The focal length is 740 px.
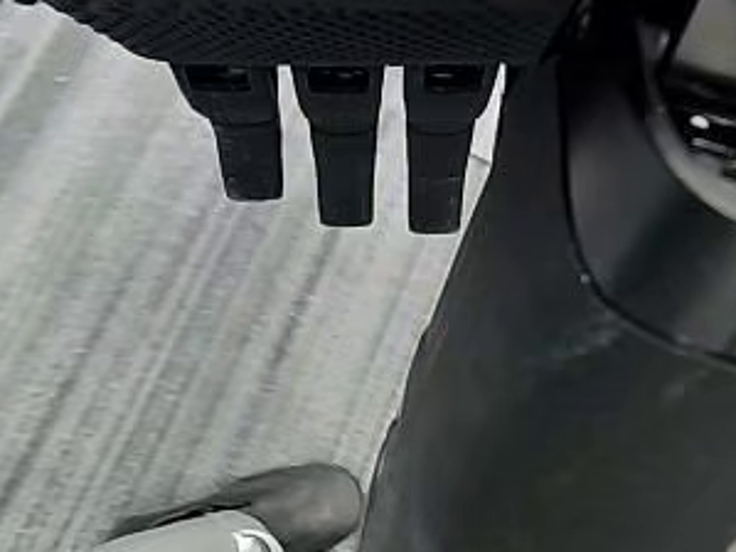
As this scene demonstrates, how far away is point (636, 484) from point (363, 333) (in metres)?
0.49

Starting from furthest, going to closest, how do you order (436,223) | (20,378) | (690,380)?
(20,378) > (436,223) > (690,380)

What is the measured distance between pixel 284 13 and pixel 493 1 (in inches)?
0.85

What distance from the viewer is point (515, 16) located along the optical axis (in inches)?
2.62

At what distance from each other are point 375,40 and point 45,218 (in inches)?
19.74

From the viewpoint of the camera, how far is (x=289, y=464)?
536mm

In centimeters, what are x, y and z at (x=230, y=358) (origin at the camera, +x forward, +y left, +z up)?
(53.7, 9.6, -5.6)

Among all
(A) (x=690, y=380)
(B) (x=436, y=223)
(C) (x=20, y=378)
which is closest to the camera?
(A) (x=690, y=380)

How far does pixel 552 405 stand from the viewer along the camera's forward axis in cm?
6.8

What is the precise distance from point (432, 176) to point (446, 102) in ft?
0.11

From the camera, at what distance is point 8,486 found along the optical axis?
51.2 centimetres

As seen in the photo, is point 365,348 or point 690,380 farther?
point 365,348

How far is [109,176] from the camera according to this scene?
0.54m

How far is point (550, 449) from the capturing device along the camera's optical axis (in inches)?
2.79

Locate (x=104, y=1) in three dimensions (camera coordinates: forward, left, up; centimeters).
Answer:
(6.4, 2.3, 2.4)

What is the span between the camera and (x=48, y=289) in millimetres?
523

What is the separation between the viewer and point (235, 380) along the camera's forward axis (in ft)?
1.76

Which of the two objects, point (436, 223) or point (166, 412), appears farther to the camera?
point (166, 412)

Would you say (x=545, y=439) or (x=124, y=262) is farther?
(x=124, y=262)

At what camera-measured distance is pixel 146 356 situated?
1.737ft

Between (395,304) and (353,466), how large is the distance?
117 millimetres

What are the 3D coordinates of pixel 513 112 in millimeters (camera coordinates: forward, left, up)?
(66, -13, 15)

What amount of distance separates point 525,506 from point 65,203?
51.2 cm
